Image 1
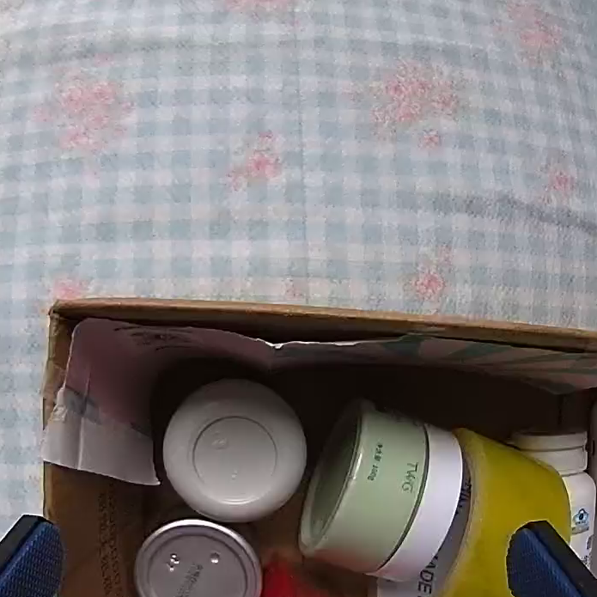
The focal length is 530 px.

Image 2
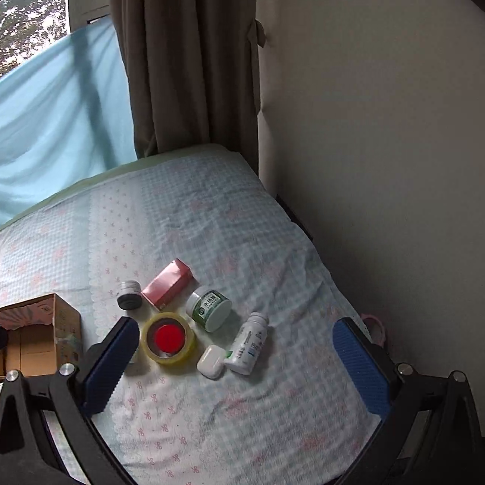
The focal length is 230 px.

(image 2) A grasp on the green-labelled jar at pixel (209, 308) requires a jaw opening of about 3.1 in.
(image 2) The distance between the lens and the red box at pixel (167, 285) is 16.8 in.
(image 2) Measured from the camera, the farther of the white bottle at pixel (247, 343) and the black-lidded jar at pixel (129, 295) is the black-lidded jar.
